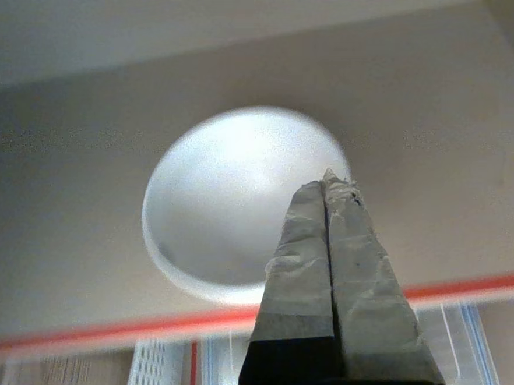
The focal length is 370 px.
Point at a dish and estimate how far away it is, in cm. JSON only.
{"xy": [226, 192], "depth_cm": 25.9}
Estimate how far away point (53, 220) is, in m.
0.295
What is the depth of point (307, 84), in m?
0.337
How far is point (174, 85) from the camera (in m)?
0.354
